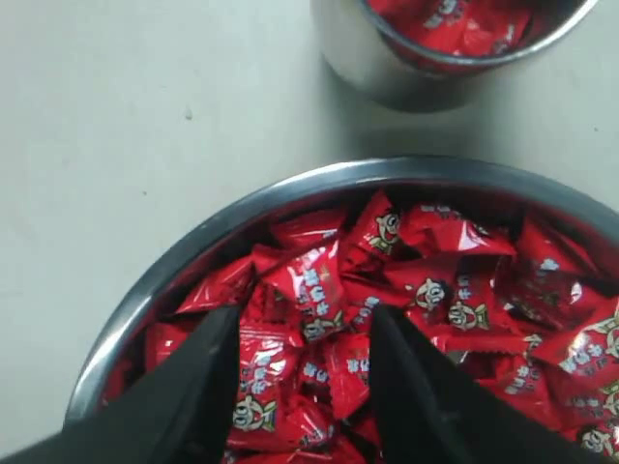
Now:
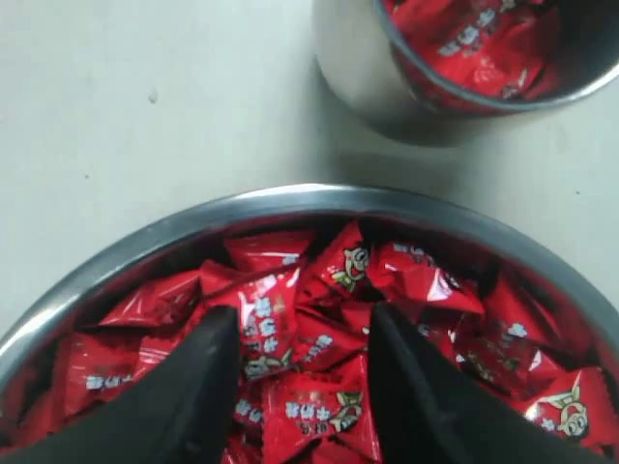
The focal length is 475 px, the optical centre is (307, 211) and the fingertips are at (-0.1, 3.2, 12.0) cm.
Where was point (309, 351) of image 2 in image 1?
[359, 312]
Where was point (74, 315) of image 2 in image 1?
[153, 310]
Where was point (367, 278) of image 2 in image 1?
[401, 240]
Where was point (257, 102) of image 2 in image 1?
[279, 102]
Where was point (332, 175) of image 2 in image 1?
[354, 153]
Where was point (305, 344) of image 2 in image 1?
[354, 306]
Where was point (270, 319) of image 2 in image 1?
[318, 287]
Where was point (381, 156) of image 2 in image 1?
[398, 127]
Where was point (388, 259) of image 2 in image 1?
[417, 220]
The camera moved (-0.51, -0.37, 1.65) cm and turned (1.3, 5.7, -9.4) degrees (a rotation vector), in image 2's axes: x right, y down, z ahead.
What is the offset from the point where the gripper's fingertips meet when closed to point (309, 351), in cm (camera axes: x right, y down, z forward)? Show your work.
In image 1: (359, 312)
Lens distortion: small
Without the rotation = (359, 312) rotated by (-1.3, -5.7, 9.4) degrees = (294, 326)
Disparity in y = 326 - 351 = -25 px
Pixels from centre = 326 - 211 = 115 px
Depth = (focal length * move down - pixels from centre * move ahead) / disparity = (475 * (-0.37) - 115 * 1.65) / (-25) = (-175.75 - 189.75) / (-25) = -365.5 / (-25) = 14.6 cm
Right of the camera = (x - centre x) * depth / focal length = (309 - 307) * 14.6 / 475 = 0.1 cm
Down from the camera = (y - centre y) * depth / focal length = (351 - 211) * 14.6 / 475 = 4.3 cm
Offset = (right, down, depth) - fingertips = (0.1, 4.3, 14.6) - (-0.1, 3.2, 12.0) = (0.2, 1.1, 2.6) cm
Would the fingertips close on that exact spot? no
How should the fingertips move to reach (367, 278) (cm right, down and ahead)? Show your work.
In image 1: (401, 240)
Lens distortion: small
Without the rotation = (401, 240) rotated by (-1.3, -5.7, 9.4) degrees = (346, 261)
Disparity in x = 346 - 367 = -21 px
Pixels from centre = 346 - 307 = 39 px
Depth = (focal length * move right - pixels from centre * move ahead) / disparity = (475 * (-0.51) - 39 * 1.65) / (-21) = (-242.25 - 64.35) / (-21) = -306.6 / (-21) = 14.6 cm
Right of the camera = (x - centre x) * depth / focal length = (367 - 307) * 14.6 / 475 = 1.8 cm
Down from the camera = (y - centre y) * depth / focal length = (278 - 211) * 14.6 / 475 = 2.1 cm
Offset = (right, down, depth) - fingertips = (1.8, 2.1, 14.6) - (-0.1, 3.2, 12.0) = (1.9, -1.1, 2.6) cm
Would the fingertips close on that exact spot? no
